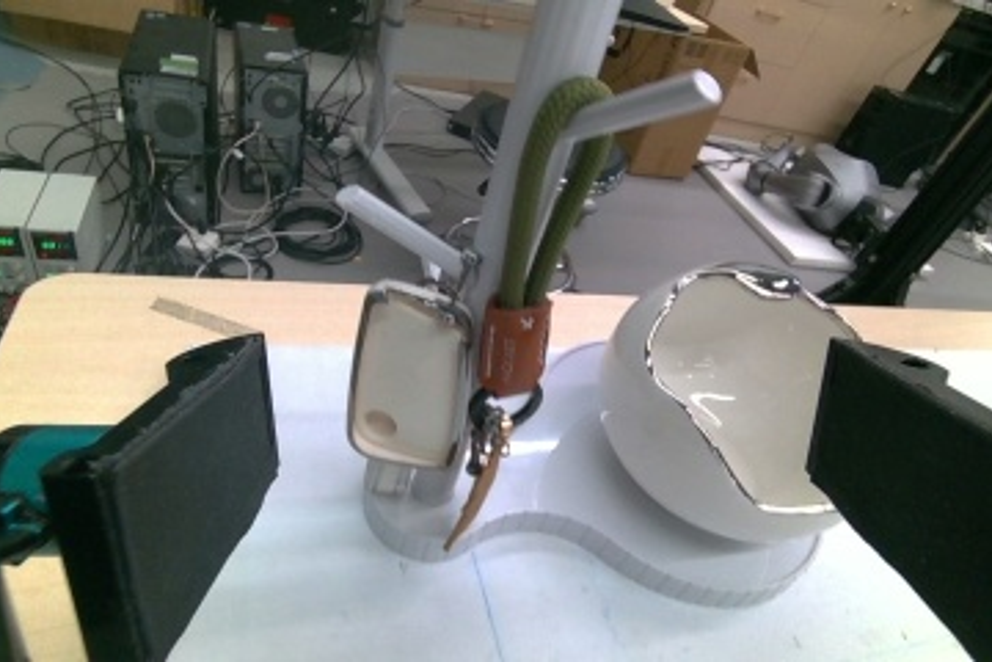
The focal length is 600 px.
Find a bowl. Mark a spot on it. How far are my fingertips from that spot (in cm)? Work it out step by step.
Where the fingertips would meet: at (533, 370), depth ≈ 11.4 cm
Bowl: at (715, 357), depth ≈ 33.0 cm
Ahead = object depth − fingertip depth = 33.0 − 11.4 = 21.6 cm
Right of the fingertips ≈ 11.9 cm
Down from the fingertips ≈ 0.7 cm
Straight-line distance = √(ahead² + right² + down²) = √(21.6² + 11.9² + 0.7²) = 24.7 cm
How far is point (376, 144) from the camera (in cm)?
179.9
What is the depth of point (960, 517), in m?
0.07
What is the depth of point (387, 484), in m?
0.27
